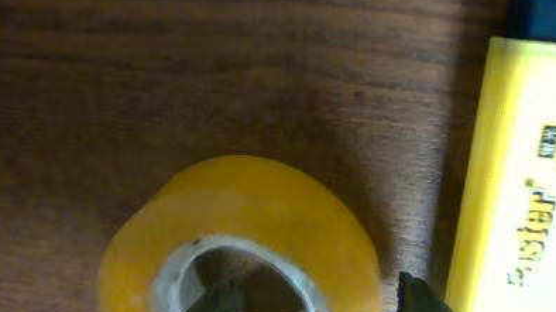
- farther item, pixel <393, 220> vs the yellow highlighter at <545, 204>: pixel <393, 220>
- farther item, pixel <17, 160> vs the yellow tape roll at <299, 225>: pixel <17, 160>
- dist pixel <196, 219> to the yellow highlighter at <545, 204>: 65 millimetres
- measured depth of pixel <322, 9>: 90 millimetres
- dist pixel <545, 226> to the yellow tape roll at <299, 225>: 46 millimetres
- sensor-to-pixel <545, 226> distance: 82 millimetres
